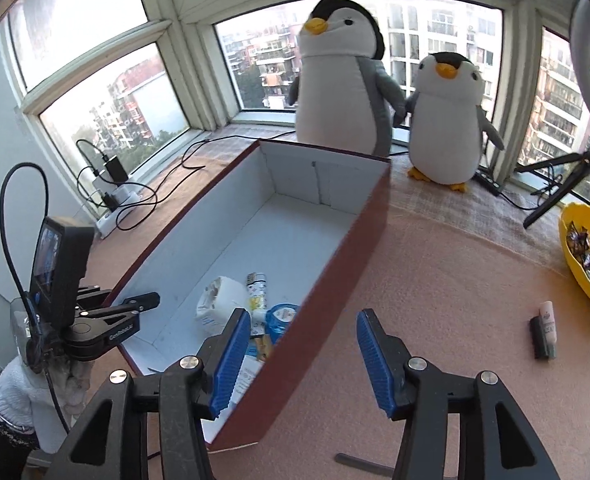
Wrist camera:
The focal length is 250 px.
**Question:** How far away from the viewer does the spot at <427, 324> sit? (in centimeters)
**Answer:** 23.0 centimeters or so.

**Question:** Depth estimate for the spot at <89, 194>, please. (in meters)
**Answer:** Around 0.435 meters.

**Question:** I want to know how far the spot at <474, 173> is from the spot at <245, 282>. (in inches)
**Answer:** 14.9 inches

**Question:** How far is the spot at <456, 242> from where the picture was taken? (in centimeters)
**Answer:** About 28.4 centimeters from the camera.

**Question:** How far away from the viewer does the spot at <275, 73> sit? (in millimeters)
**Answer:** Somewhere near 519 millimeters.

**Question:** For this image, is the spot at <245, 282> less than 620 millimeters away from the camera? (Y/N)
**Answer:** Y

